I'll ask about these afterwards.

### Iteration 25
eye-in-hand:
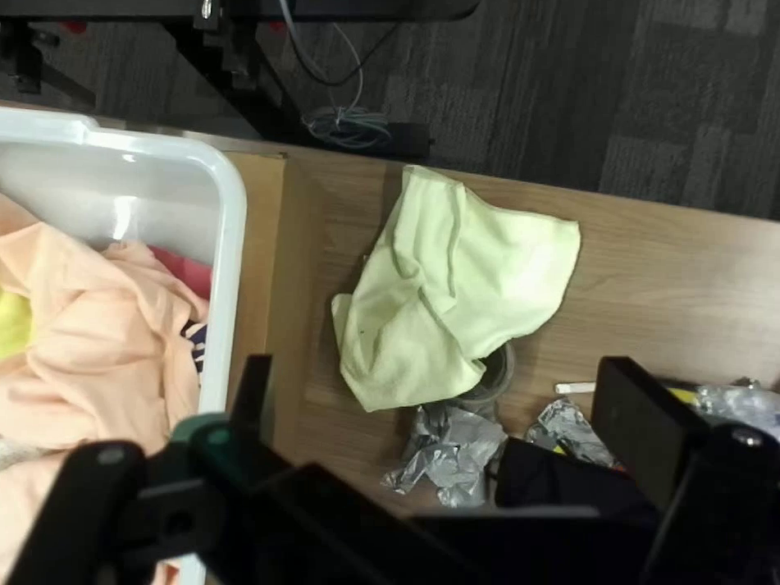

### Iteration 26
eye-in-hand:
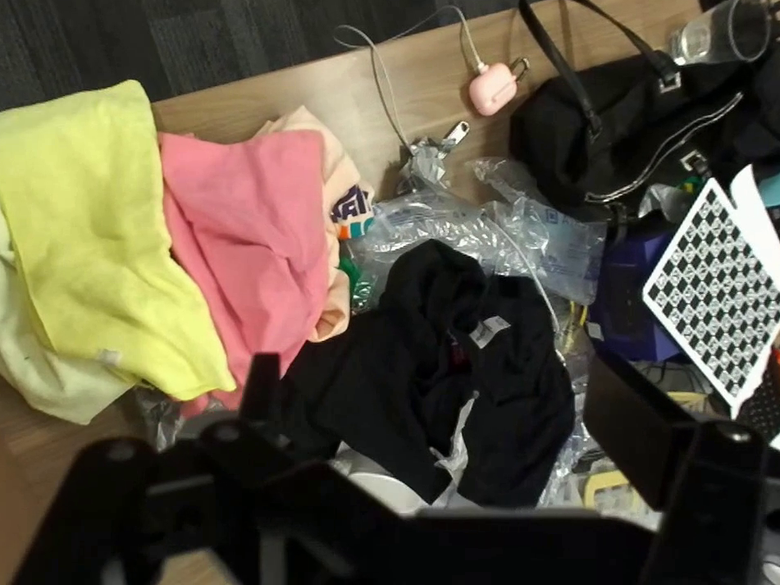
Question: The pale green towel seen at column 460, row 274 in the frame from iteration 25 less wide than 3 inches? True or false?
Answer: false

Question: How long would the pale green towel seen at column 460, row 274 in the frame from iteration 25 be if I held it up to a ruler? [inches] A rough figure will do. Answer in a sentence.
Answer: It measures roughly 10 inches.

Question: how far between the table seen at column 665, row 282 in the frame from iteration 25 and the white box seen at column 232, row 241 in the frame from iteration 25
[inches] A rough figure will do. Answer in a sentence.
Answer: My estimate is 21 inches.

